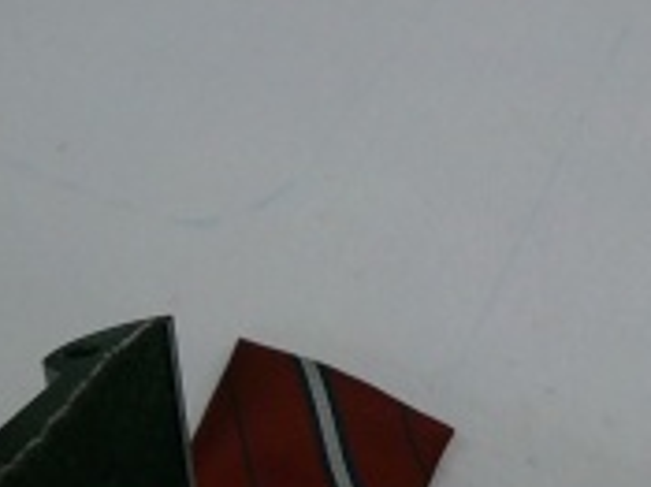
**What distance separates the point at (451, 236) from the camera?**
23.6 cm

**How far off is the point at (225, 340) from whoever took this picture?**
22.0 cm

**I want to know how far the point at (355, 407) is from the camera.**
19.2 cm

**how much further is the point at (239, 16) than the point at (526, 325) from the cam**
10.0 cm

**How much distance separates the camera from the point at (35, 83)?**
29.6 cm

**please estimate depth for the point at (243, 373)**
20.3 cm

**Distance from the point at (239, 16) to the point at (225, 340)?**
14.3 cm

